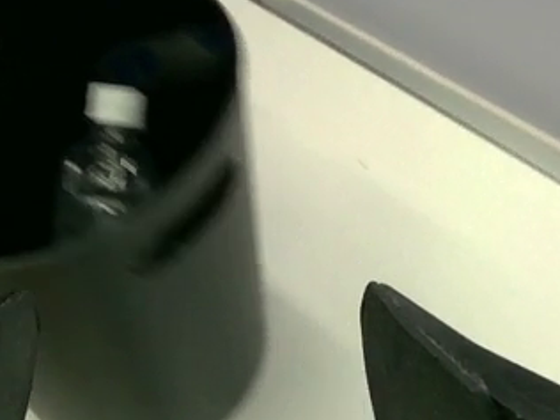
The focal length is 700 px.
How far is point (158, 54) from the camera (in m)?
0.395
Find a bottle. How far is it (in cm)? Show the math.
Location: (107, 171)
Edges: (65, 157), (153, 169)
Size in pixels = sqrt((153 - 65)^2 + (169 - 157)^2) = 89 px
Actual size ≈ 5.2 cm
Depth = focal length * actual size / size in pixels = 700 * 5.2 / 89 = 40.9 cm
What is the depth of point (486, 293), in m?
0.498
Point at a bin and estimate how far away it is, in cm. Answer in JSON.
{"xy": [146, 300], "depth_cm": 29.1}
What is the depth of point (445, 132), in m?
0.601
